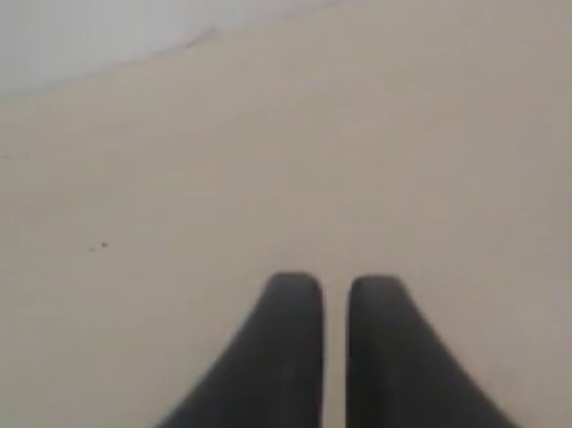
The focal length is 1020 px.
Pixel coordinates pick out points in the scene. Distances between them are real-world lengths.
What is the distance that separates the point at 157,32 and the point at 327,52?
0.319 feet

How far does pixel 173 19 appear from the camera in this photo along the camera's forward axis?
1.876 feet

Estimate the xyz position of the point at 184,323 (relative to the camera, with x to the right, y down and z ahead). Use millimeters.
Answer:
(-38, 41, 399)

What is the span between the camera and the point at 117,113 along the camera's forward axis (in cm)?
53.1

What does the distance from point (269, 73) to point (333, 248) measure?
0.516ft

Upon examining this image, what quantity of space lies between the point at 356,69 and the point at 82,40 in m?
0.150

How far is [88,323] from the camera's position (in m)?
0.399

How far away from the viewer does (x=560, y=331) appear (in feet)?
1.318

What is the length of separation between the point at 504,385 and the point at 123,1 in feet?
0.972

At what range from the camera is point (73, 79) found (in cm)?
55.7

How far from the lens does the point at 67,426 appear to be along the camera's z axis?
0.357 meters

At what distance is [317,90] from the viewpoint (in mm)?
551

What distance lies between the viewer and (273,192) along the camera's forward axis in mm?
473

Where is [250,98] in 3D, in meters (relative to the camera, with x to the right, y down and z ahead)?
(-0.019, -0.061, 0.542)

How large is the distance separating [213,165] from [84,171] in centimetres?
6.0

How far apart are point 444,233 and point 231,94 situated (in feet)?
0.507

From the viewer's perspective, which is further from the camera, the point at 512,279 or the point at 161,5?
the point at 161,5

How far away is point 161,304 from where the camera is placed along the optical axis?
408mm

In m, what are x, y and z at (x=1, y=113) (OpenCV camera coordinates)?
(-0.145, -0.052, 0.531)
